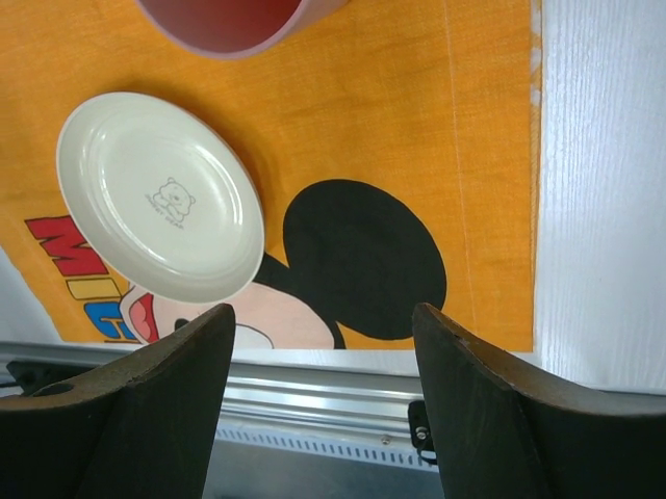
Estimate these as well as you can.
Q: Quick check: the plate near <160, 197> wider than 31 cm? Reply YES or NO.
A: NO
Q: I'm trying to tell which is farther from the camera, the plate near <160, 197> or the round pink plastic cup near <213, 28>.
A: The plate
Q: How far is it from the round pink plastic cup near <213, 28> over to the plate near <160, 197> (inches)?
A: 8.7 in
